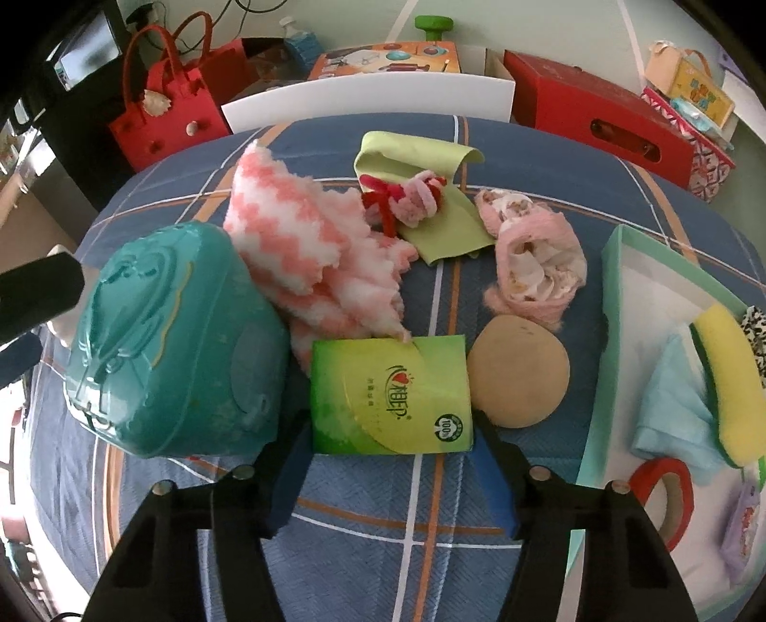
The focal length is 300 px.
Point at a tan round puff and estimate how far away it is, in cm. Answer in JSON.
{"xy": [520, 378], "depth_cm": 11.5}
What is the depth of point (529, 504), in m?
0.065
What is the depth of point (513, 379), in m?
0.116
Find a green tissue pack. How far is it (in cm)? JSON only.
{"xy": [390, 395], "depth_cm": 10.9}
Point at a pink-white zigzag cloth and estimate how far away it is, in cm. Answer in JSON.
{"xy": [307, 239], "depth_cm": 10.6}
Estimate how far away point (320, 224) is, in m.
0.107
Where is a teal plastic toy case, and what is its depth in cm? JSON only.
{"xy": [163, 335], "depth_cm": 6.1}
